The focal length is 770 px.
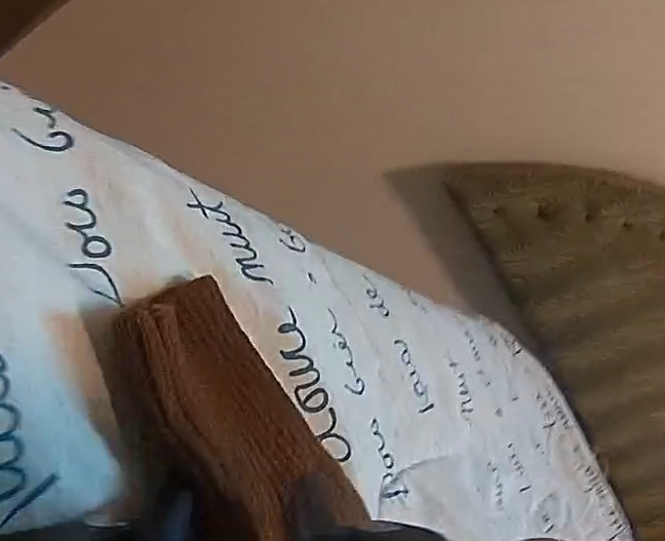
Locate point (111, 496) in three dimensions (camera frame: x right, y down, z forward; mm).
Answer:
(-39, 41, 130)

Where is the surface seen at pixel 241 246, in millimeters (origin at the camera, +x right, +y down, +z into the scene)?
(-29, -8, 244)

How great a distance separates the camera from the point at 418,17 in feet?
2.402

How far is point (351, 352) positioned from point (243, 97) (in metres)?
0.540

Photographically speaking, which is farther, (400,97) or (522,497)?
(400,97)

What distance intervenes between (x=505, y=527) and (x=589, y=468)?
10.47 inches

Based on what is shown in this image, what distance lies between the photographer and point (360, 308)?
325 millimetres

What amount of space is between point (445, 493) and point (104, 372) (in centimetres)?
19.7

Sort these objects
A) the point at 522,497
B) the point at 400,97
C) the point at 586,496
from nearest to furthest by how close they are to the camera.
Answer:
the point at 522,497, the point at 586,496, the point at 400,97

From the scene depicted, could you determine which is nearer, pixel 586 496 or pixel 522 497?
pixel 522 497

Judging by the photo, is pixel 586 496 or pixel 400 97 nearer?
pixel 586 496

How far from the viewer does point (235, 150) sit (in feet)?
2.639

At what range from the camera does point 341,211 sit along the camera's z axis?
844mm

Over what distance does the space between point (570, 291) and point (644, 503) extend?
41.4 cm

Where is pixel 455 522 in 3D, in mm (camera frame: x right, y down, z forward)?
(51, 100, 295)

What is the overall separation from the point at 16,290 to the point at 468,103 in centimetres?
69.9

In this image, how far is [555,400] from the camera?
0.606 metres

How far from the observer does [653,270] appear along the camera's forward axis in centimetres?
85.5

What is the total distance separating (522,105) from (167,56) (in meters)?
0.369

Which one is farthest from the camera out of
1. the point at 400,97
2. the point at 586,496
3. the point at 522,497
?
the point at 400,97

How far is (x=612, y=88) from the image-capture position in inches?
29.99

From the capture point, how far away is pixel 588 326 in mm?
897

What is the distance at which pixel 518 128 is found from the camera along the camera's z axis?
78.9cm
